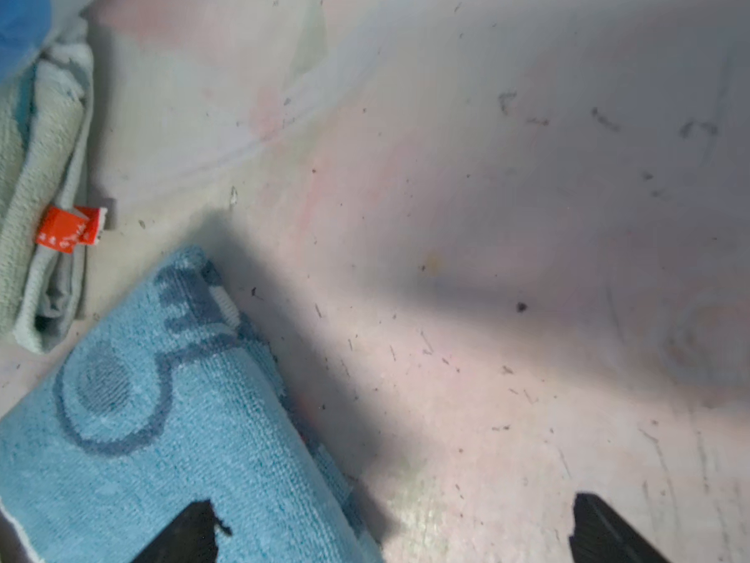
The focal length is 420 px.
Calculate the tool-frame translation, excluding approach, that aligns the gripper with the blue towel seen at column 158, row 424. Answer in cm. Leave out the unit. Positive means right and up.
(-8.2, -2.4)

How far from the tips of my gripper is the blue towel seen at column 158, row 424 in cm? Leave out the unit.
9.9

